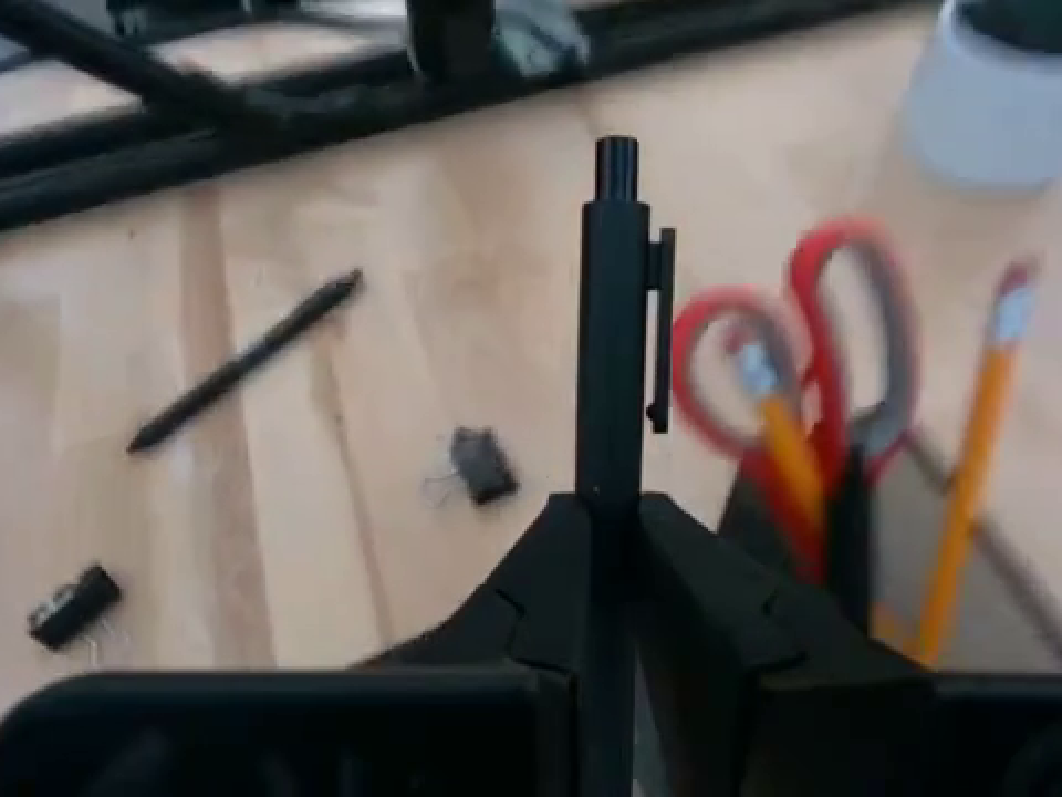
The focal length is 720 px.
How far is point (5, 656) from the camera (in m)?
0.288
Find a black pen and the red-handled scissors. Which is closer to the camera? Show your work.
Black pen: at (337, 291), depth: about 38.6 cm
Red-handled scissors: at (872, 430), depth: about 20.6 cm
Compare the depths: 20.6 < 38.6
Answer: red-handled scissors
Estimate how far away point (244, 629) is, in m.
0.289
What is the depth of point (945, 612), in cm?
19.4
